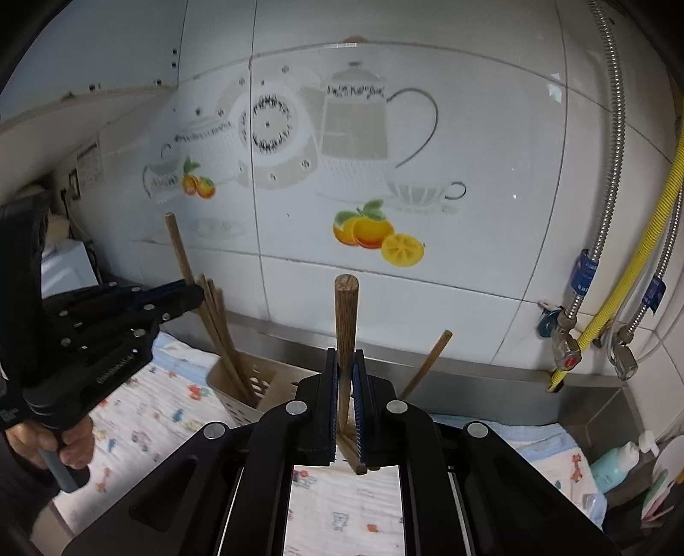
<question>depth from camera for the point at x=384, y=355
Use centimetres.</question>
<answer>About 34.0 centimetres</answer>
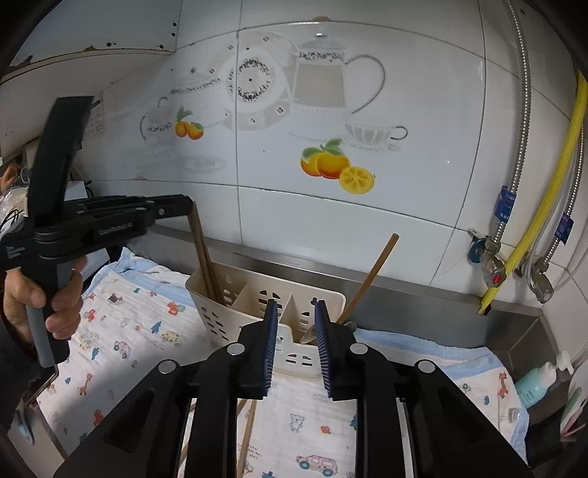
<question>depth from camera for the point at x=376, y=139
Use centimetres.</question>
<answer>About 24.0 centimetres</answer>
